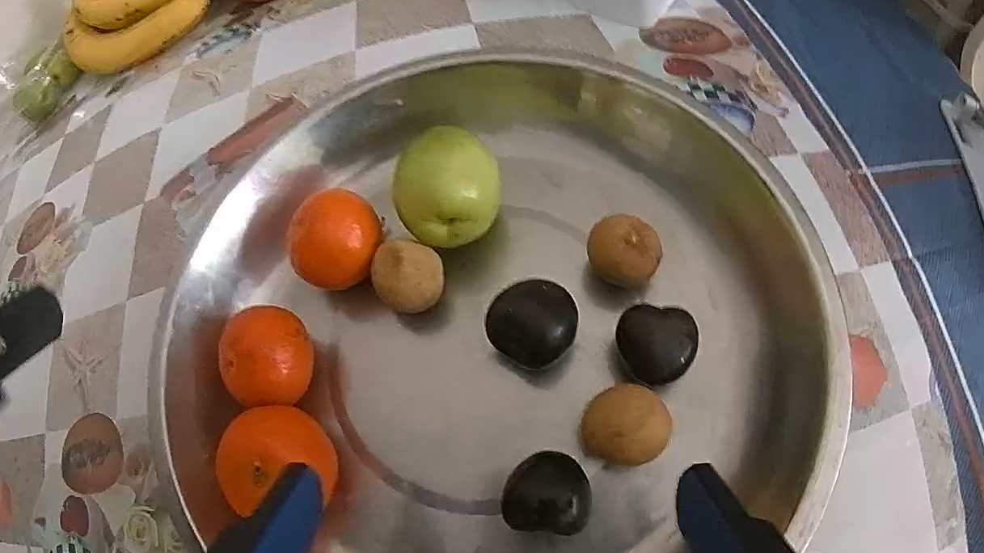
depth to the green fruit at (x=446, y=175) (mm): 155
the green fruit at (x=446, y=175)_width (mm): 36
